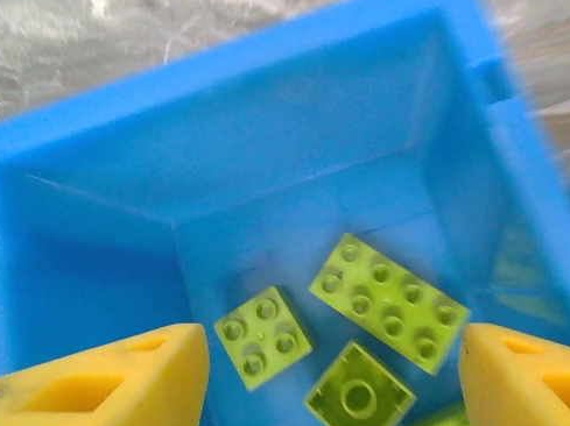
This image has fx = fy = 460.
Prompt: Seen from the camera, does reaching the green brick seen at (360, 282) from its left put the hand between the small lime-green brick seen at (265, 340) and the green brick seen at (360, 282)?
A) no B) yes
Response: B) yes

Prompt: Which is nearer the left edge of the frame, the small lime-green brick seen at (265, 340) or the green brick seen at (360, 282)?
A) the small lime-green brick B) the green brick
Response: A) the small lime-green brick

